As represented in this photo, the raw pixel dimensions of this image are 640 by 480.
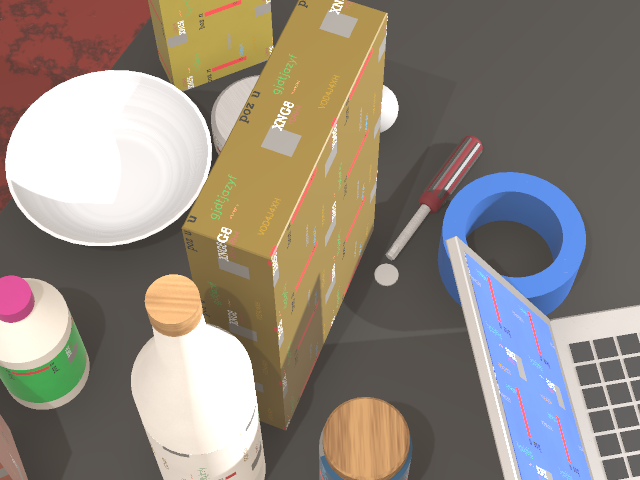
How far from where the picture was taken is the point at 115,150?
1099 mm

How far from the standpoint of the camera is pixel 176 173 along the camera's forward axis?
3.555 ft

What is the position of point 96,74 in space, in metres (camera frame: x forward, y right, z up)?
(1.091, -0.188, 0.139)

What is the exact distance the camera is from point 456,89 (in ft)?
3.711

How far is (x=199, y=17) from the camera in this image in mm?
1054

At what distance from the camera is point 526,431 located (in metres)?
0.838

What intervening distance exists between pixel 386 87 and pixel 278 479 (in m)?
0.341

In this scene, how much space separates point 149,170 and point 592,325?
385mm

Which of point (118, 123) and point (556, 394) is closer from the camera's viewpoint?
point (556, 394)

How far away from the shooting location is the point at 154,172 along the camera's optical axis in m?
1.089

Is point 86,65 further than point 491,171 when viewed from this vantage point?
Yes

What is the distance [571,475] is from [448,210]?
234 mm

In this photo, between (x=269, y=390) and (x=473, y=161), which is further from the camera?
(x=473, y=161)

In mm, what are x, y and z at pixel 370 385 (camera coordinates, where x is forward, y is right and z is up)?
(1004, 39, -112)

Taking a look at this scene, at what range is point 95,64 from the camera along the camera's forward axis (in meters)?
2.068

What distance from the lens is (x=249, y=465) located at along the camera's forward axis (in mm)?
892

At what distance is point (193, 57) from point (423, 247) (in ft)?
0.827
